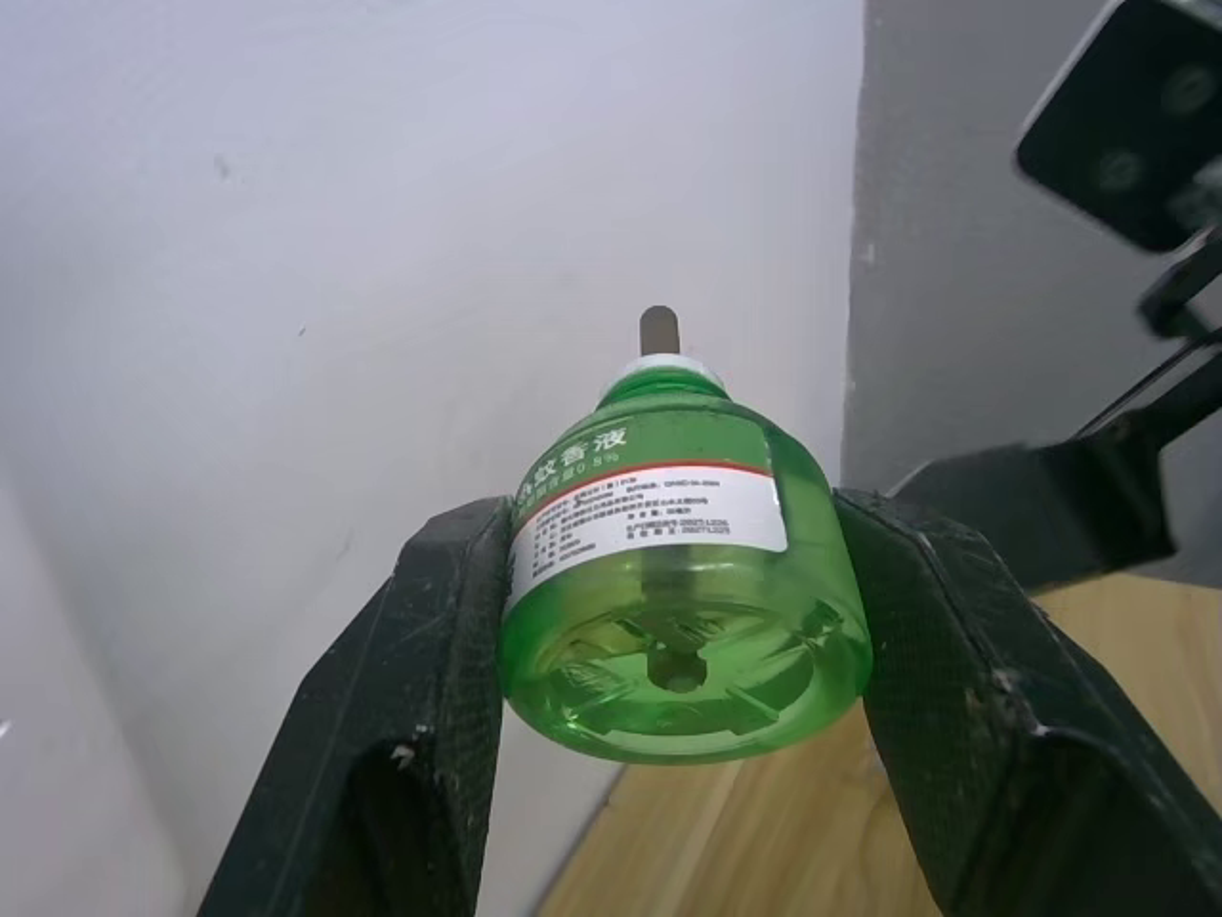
width of the green bottle? Reply in plain English.
The green bottle is roughly 1.8 inches across.
Checking: how far is the green bottle from my camera right now? Reply in plain English.
The distance from the camera to the green bottle is 2.9 inches.
